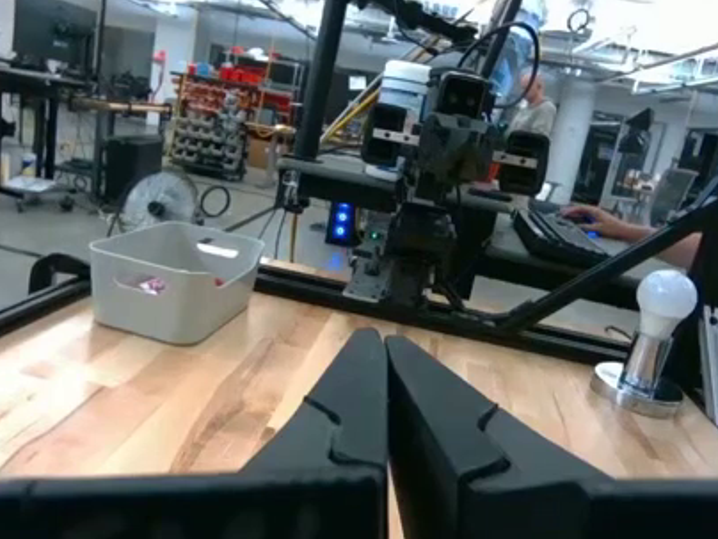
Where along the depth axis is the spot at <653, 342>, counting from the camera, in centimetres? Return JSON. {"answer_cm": 57.6}
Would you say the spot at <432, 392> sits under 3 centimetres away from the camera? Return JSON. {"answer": false}
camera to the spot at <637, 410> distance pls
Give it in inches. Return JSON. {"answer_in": 19.9}
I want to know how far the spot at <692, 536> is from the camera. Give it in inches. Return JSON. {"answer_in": 1.5}
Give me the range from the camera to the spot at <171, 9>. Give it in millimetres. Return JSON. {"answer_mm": 4224}
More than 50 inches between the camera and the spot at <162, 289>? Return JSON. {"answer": false}
